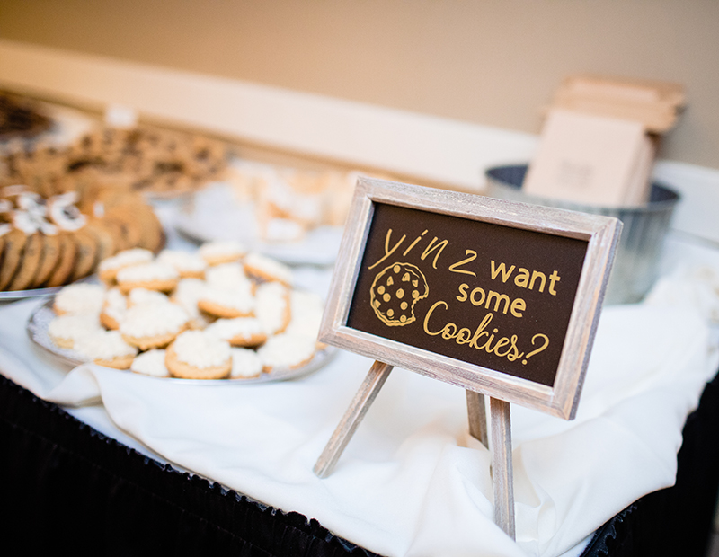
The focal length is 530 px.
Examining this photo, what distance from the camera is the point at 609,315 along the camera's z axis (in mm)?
1057

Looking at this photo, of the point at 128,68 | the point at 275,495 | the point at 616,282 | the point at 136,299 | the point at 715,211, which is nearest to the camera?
the point at 275,495

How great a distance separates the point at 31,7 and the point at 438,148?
7.42ft

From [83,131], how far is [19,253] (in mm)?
1423

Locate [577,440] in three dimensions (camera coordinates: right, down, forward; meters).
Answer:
(0.28, 0.21, 0.70)

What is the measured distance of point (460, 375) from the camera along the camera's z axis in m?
0.56

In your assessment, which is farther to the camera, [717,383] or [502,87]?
[502,87]

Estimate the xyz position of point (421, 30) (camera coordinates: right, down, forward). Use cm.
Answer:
(20, -82, 176)

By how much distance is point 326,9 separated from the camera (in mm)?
1906

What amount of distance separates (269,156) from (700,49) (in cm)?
153

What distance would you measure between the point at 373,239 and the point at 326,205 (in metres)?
0.91

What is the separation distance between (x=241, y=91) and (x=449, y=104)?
0.88 metres

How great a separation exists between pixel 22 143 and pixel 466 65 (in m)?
1.60

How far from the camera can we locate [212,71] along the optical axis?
2.24 m

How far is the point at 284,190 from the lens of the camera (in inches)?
59.6

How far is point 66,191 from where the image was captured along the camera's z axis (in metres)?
1.51

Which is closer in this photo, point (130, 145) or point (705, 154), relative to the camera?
point (705, 154)

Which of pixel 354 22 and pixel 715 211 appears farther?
pixel 354 22

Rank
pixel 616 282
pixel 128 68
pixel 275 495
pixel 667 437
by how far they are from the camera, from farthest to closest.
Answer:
1. pixel 128 68
2. pixel 616 282
3. pixel 667 437
4. pixel 275 495

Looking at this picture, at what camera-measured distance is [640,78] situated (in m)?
1.46

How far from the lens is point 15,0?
271 centimetres

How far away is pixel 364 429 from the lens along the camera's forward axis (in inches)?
30.3

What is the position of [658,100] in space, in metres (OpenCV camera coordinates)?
(0.66, -0.39, 1.18)
